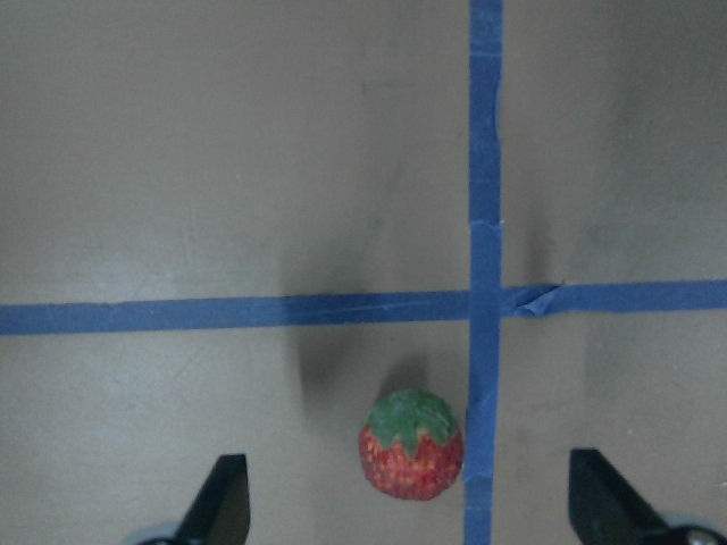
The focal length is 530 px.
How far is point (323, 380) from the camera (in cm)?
17.3
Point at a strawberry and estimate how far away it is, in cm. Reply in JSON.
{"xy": [410, 437], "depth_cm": 15.0}
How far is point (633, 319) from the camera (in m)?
0.172
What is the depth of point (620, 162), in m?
0.162
